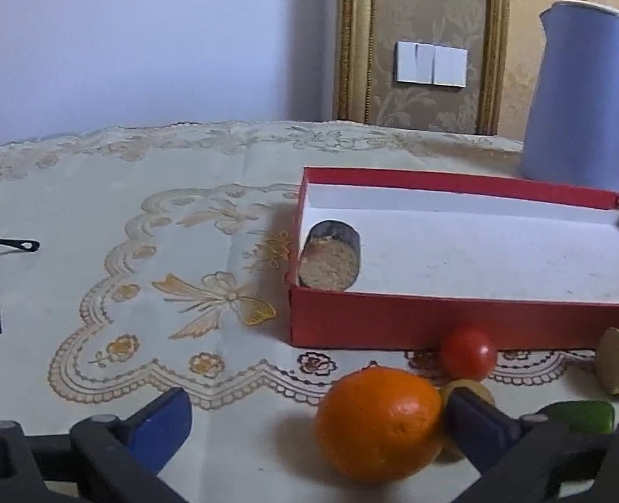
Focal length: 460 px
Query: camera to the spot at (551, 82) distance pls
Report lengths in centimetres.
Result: approx. 45.2 centimetres
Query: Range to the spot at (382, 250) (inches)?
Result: approx. 12.4 inches
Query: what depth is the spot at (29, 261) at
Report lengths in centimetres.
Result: approx. 29.5 centimetres
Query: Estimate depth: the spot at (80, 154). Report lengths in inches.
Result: approx. 21.4 inches
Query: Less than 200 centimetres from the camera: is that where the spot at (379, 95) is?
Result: yep
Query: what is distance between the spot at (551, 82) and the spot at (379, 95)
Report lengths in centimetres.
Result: approx. 52.0 centimetres
